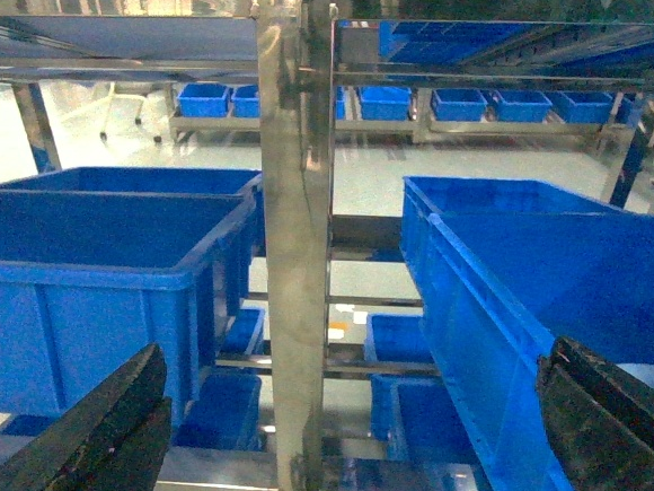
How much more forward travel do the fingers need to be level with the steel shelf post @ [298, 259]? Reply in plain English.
16.5 centimetres or so.

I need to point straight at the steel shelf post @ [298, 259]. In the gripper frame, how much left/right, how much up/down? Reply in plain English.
Shift 1.9 centimetres to the left and 7.2 centimetres down.

